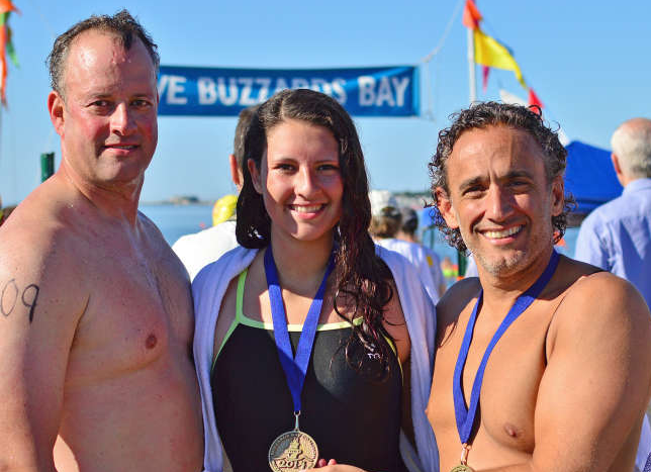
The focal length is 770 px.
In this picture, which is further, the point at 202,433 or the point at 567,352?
the point at 202,433

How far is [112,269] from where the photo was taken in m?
2.51

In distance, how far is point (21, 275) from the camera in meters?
2.18

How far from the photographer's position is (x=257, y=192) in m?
3.02

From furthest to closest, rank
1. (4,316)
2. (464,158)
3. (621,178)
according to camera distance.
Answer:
(621,178), (464,158), (4,316)

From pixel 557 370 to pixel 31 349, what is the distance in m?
1.50

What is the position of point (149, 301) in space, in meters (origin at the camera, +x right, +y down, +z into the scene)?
(-0.60, 0.22, 2.60)

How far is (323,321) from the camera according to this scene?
269cm

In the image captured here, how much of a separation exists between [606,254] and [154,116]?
3.71 meters

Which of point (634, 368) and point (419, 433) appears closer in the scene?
point (634, 368)

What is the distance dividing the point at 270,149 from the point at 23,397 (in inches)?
47.1

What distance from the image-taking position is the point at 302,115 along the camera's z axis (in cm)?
275

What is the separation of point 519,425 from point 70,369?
138cm

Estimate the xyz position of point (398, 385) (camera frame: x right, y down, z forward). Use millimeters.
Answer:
(254, 520, 2675)

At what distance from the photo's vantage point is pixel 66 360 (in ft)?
7.43

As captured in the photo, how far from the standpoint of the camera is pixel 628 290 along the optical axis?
2.25 meters

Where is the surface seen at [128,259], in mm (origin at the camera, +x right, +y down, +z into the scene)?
(-680, 80, 2639)

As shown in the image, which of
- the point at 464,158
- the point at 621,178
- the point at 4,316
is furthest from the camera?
the point at 621,178

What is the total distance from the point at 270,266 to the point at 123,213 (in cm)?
57

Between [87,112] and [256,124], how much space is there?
0.63m

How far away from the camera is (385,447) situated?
2.66 meters

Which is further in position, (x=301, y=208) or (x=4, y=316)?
(x=301, y=208)

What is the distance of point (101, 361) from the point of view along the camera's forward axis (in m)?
2.40
